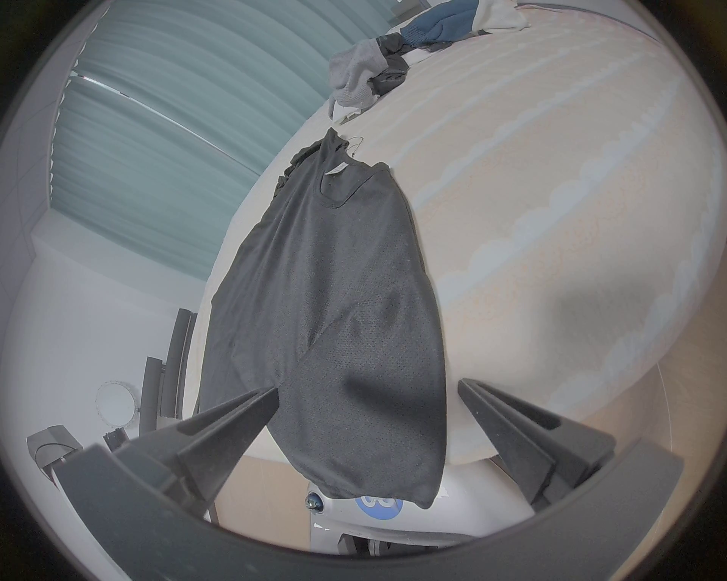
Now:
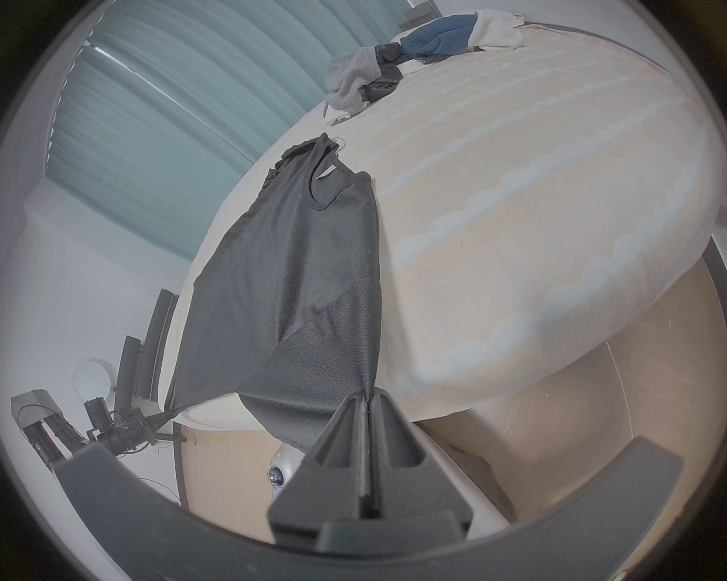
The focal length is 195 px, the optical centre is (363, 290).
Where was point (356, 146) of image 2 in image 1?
[377, 141]
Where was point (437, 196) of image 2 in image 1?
[506, 190]
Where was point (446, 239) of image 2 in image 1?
[534, 245]
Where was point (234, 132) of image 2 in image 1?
[237, 145]
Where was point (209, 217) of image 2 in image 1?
[221, 233]
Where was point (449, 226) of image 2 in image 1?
[533, 227]
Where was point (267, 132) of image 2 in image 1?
[270, 143]
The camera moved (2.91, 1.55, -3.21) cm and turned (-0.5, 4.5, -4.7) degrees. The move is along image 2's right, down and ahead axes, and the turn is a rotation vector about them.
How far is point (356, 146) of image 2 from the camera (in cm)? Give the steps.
Match in image 1: (377, 141)
Lens distortion: too large to triangulate
Depth ≈ 24.9 cm
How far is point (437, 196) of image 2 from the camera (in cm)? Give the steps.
Match in image 1: (506, 190)
Lens distortion: too large to triangulate
Depth ≈ 13.3 cm
